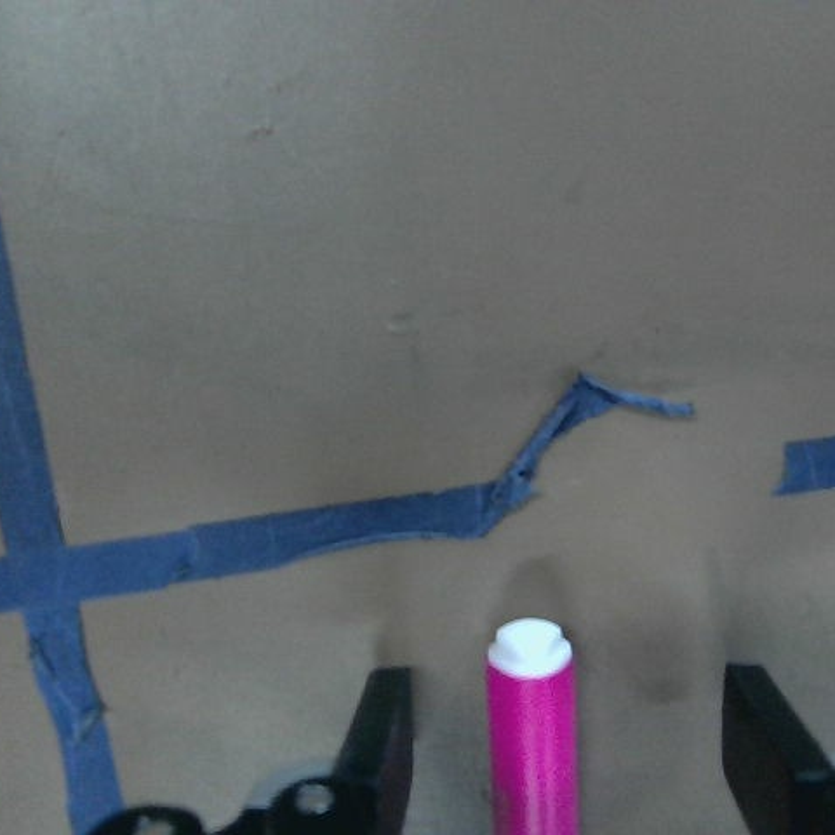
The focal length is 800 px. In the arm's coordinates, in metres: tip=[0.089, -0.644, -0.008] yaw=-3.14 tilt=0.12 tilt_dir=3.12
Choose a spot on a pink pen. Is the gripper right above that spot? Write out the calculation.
Pink pen: pixel (531, 682)
Spot straight below the gripper: (567, 714)
Error right in the picture ≈ -0.009 m
Error up in the picture ≈ 0.016 m
Picture right, in the arm's axes = (cos(yaw), sin(yaw)) = (cos(-3.14), sin(-3.14)) = (-1.000, -0.002)
Picture up, in the arm's axes = (-sin(yaw), cos(yaw)) = (0.002, -1.000)
Move = error right × picture right + error up × picture up = -0.009 × (-1.000, -0.002) + 0.016 × (0.002, -1.000) = (0.009, -0.016) m
Target = tip + move = (0.089, -0.644) + (0.009, -0.016) = (0.098, -0.660) m
Length of the move = √(0.009² + (-0.016)²) = 0.018 m
Lined up (within 0.02 m)? 0.018 < 0.02, so yes
